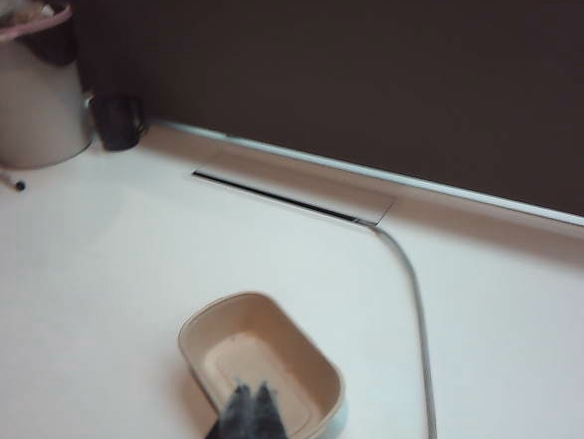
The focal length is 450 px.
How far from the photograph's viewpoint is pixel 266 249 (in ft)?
2.138

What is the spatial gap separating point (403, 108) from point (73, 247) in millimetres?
535

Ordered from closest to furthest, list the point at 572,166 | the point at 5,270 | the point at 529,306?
the point at 529,306
the point at 572,166
the point at 5,270

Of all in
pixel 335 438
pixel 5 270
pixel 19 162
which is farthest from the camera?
pixel 19 162

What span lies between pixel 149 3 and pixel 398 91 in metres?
0.479

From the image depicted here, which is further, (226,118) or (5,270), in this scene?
(226,118)

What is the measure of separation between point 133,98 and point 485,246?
2.348 feet

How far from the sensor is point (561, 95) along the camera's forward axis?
54.8 cm

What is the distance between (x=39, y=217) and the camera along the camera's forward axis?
75.5cm

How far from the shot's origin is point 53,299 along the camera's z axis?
597mm

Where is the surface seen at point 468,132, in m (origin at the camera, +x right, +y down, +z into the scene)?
(0.247, -0.122, 0.637)

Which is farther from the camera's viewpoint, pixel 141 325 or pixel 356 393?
pixel 141 325

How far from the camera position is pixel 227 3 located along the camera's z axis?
72.4 cm

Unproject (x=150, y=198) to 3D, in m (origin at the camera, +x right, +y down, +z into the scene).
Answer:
(-0.243, -0.036, 0.780)

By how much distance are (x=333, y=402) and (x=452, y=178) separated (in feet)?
1.377

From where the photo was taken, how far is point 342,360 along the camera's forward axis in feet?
1.611

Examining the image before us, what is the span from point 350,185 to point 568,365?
1.351 ft

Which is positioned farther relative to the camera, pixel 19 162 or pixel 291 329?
pixel 19 162

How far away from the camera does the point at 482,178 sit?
2.192 ft

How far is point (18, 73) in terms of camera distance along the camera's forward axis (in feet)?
2.545

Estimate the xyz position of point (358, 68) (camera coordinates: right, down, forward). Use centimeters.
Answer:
(9.8, -22.3, 66.8)

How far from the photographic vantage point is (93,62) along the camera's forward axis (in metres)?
0.995

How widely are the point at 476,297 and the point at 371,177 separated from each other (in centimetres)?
30.1
